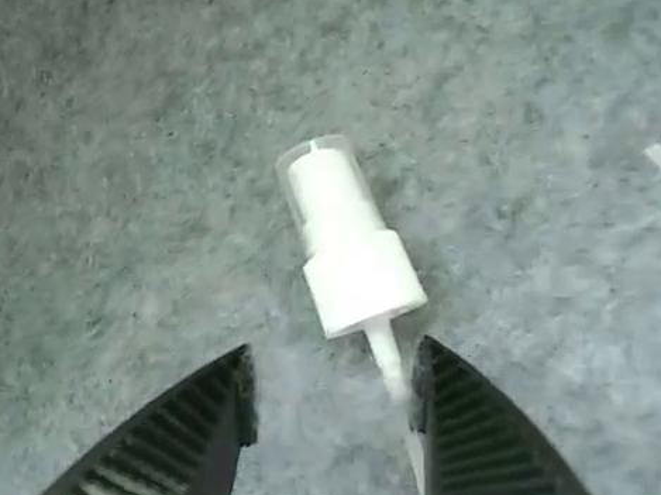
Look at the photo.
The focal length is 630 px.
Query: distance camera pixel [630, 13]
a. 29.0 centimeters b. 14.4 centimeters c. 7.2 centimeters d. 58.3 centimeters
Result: b
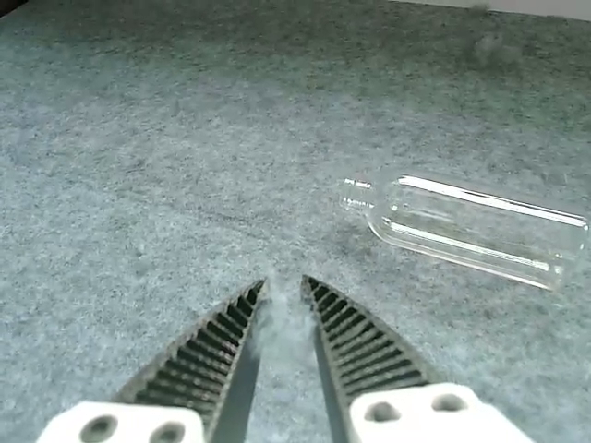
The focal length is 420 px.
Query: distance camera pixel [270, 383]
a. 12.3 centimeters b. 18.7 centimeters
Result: b
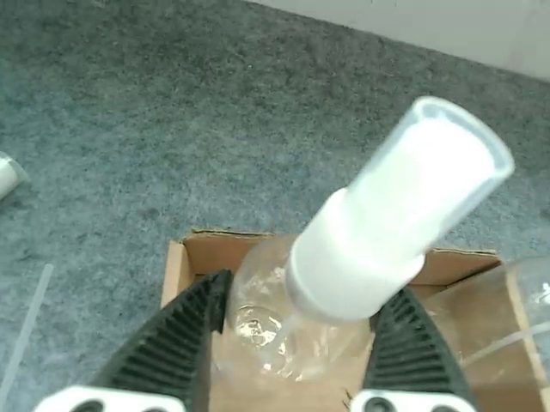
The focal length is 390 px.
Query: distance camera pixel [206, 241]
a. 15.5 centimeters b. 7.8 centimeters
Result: a
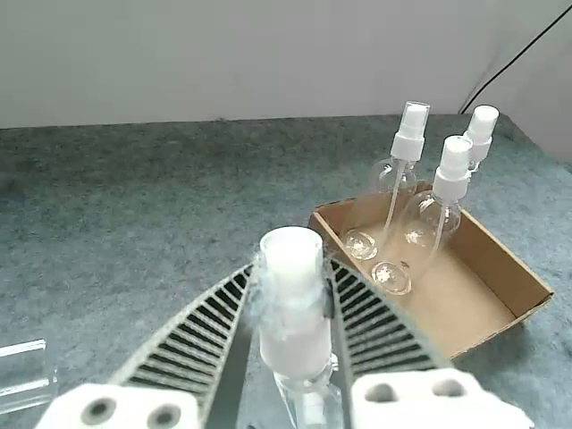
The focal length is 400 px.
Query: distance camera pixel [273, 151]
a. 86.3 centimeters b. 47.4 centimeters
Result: b
